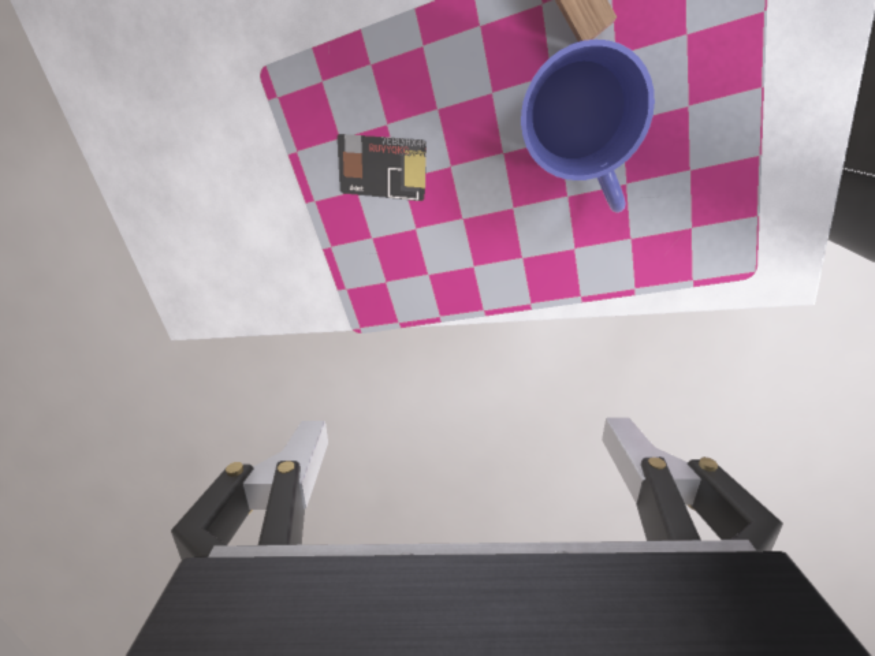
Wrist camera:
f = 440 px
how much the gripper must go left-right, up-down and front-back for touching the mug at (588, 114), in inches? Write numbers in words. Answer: four inches to the right, four inches up, ten inches forward
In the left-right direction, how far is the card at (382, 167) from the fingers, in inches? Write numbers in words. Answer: two inches to the left
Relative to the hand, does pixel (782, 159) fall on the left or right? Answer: right
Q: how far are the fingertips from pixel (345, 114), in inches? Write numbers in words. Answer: fourteen inches
